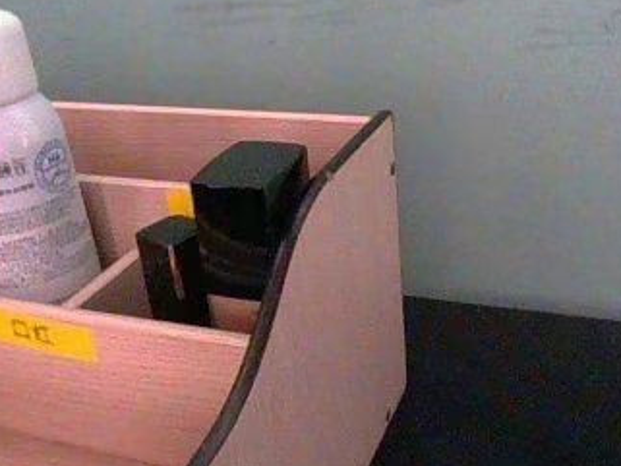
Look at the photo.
pixel (608, 10) distance from lens: 34 centimeters
d(pixel (403, 242), pixel (608, 10)): 17 centimeters
camera-to-pixel (403, 242) distance: 44 centimeters
